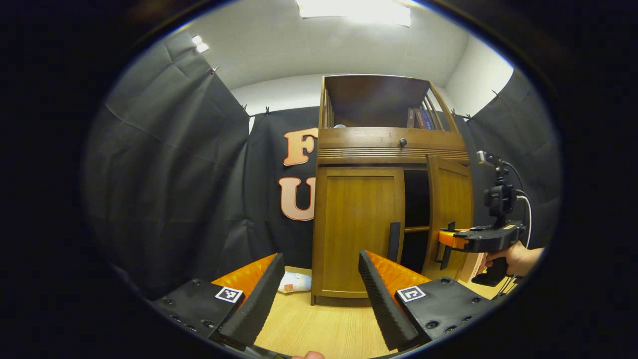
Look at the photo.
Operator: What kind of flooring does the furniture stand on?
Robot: A light wood-look floor.
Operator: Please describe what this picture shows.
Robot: A wide-angle view shows a brown wooden cabinet with one door ajar, standing before dark curtains with large letters on them, while gripper jaws appear in the foreground and a hand holds another device at the right.
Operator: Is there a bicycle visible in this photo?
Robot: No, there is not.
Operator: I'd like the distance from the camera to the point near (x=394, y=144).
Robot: approximately 18.9 inches
